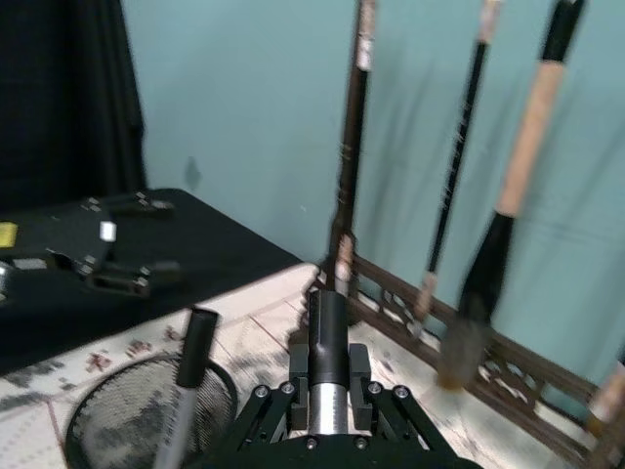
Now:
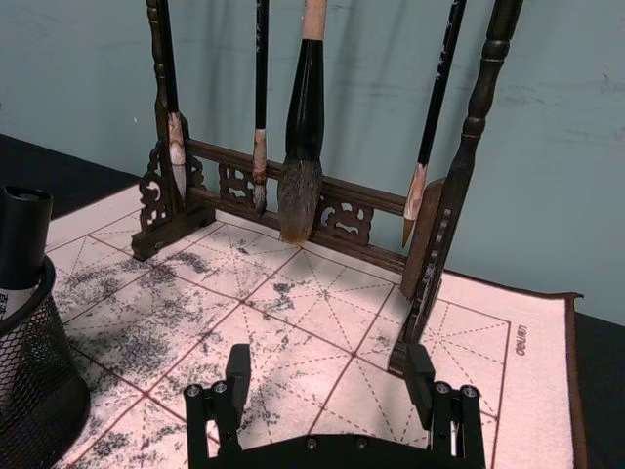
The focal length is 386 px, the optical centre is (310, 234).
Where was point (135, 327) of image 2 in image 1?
hidden
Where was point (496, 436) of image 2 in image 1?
out of view
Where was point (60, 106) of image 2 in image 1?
[244, 185]
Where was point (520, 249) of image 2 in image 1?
out of view
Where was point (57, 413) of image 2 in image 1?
out of view
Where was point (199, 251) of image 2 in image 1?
hidden
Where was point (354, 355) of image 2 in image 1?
out of view
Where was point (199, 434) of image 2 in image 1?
on the gripper
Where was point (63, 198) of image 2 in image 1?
[235, 272]
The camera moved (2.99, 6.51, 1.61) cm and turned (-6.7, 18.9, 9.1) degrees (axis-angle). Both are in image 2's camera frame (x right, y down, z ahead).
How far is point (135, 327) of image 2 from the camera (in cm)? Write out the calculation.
Match in image 1: hidden, so can't triangulate
Estimated depth ≈ 28.9 cm
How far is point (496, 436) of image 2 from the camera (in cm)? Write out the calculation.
Match in image 1: out of view, so can't triangulate
Estimated depth ≈ 23.2 cm
